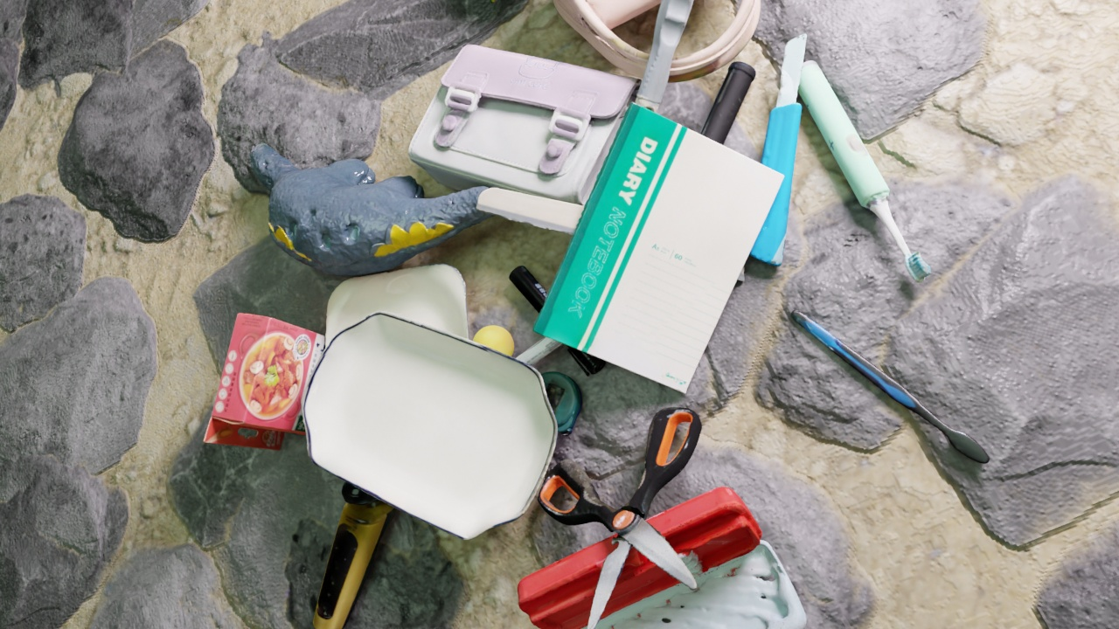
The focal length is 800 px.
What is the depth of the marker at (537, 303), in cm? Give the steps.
Edge pixels: (514, 268), (599, 372)
Physical size across the view ≈ 12.7 cm
Size in pixels = √((599 − 514)² + (372 − 268)²) = 134 px
Depth = focal length × physical size / size in pixels = 800 × 12.7 / 134 = 75.8 cm
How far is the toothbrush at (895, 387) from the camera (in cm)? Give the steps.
Edge pixels: (790, 313), (987, 461)
Physical size across the view ≈ 20.1 cm
Size in pixels = √((987 − 790)² + (461 − 313)²) = 246 px
Depth = focal length × physical size / size in pixels = 800 × 20.1 / 246 = 65.4 cm
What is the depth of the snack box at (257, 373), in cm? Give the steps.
Edge pixels: (283, 321), (250, 447)
Physical size across the view ≈ 13.0 cm
Size in pixels = √((283 − 250)² + (447 − 321)²) = 130 px
Depth = focal length × physical size / size in pixels = 800 × 13.0 / 130 = 80.0 cm
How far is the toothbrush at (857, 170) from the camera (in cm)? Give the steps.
Edge pixels: (802, 67), (921, 281)
Physical size across the view ≈ 21.1 cm
Size in pixels = √((921 − 802)² + (281 − 67)²) = 245 px
Depth = focal length × physical size / size in pixels = 800 × 21.1 / 245 = 68.9 cm
